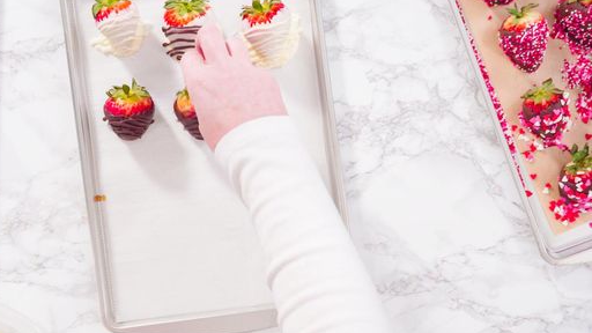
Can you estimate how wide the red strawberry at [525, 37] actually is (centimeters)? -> It's about 4.5 centimeters across.
